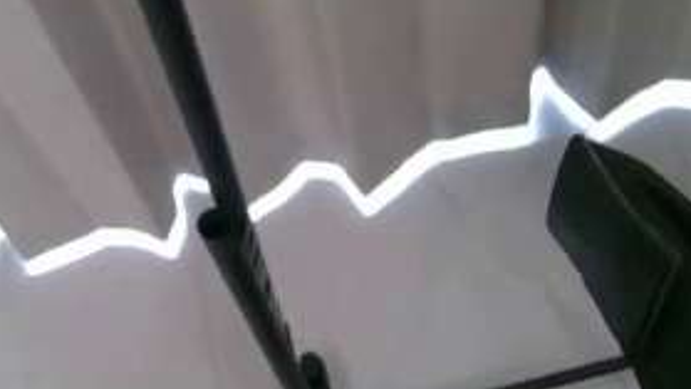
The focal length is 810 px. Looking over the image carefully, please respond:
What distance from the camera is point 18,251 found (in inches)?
50.38

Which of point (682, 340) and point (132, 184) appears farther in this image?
point (132, 184)

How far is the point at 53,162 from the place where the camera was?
44.82 inches

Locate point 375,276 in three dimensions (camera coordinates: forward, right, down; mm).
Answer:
(1265, 41, 127)

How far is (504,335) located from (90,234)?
0.662 meters

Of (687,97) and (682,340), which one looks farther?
(687,97)

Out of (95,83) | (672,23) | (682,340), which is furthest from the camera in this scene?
(672,23)

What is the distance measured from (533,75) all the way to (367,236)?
0.345 metres

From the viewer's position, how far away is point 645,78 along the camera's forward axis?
1.340 m

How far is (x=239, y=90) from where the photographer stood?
115.0cm

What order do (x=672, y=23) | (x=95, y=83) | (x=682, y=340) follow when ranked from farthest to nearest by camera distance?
(x=672, y=23)
(x=95, y=83)
(x=682, y=340)

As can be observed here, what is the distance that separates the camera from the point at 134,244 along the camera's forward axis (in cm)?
130.6

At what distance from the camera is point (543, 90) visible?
4.407ft

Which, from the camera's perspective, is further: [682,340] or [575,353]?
[575,353]

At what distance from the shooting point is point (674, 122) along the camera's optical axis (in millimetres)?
1365

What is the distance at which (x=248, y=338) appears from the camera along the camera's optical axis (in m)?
1.222

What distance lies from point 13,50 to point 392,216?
2.115 feet

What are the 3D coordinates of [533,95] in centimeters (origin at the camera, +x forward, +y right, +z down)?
(133.7, 28.6, -15.4)

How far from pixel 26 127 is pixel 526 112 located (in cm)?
77.0

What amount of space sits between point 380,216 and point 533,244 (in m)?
0.229

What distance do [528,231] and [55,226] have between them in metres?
0.743

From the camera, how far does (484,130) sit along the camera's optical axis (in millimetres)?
1351

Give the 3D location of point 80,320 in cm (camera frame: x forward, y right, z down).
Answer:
(124.5, -42.5, 20.7)
